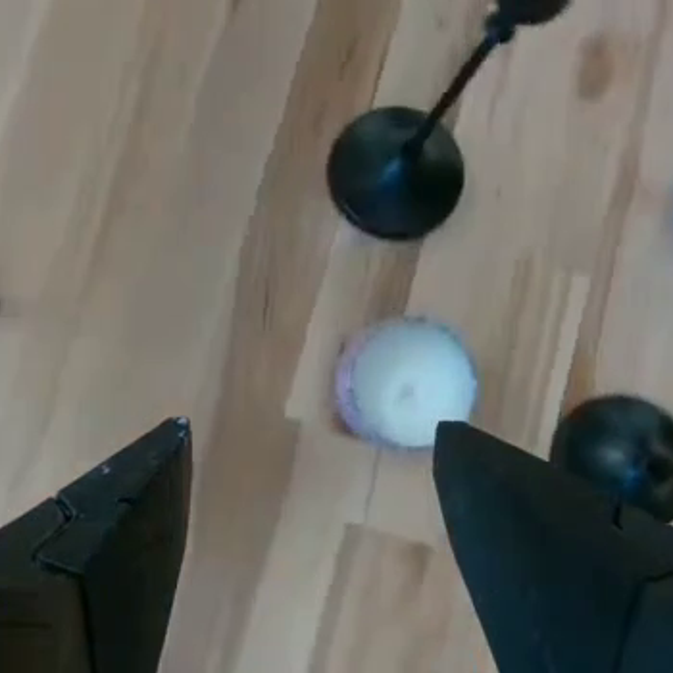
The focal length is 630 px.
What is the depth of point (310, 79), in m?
0.327
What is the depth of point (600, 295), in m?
0.318
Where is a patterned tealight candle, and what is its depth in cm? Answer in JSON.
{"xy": [404, 373], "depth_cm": 28.1}
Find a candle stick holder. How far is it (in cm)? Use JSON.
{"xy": [397, 156], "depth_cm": 30.0}
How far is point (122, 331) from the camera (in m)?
0.309
